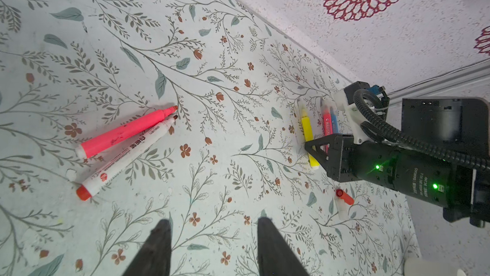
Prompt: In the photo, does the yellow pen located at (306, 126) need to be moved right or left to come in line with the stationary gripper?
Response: left

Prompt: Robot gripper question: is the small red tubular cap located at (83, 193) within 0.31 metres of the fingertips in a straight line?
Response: yes

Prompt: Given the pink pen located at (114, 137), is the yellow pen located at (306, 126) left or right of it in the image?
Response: right

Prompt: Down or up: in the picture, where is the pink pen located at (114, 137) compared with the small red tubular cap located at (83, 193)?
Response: up

